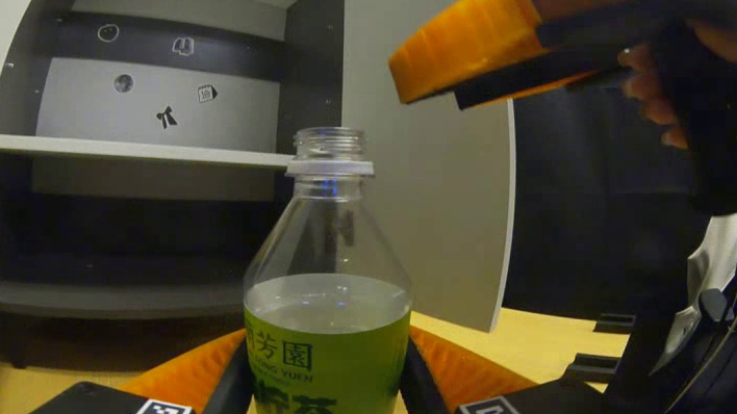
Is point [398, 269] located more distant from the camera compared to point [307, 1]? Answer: no
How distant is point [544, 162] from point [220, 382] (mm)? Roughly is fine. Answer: 1159
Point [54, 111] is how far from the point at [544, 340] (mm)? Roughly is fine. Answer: 1014
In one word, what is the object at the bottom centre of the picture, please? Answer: Bottle
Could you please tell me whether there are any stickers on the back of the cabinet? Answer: Yes, there are several small stickers there.
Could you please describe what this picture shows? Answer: A gripper with orange fingers holds an uncapped clear plastic bottle with a green label, while another orange-tipped gripper is held at the upper right in front of an open cabinet with shelves.
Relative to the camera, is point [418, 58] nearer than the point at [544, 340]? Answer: yes
